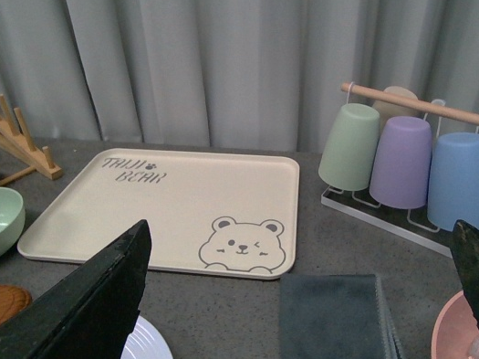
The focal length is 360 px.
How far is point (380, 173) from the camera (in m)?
0.475
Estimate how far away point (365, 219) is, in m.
0.531
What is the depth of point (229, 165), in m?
0.664
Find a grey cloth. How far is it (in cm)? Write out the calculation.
Pixel: (332, 318)
Endpoints: (279, 318), (391, 318)
Size in the image = 391 - 279 = 112 px
Actual size ~ 11.9 cm
Distance from the camera = focal length * actual size / size in the image = 360 * 11.9 / 112 = 38.2 cm
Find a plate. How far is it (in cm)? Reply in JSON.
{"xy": [146, 347], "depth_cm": 34.2}
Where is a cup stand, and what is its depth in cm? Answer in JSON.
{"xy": [390, 223], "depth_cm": 51.4}
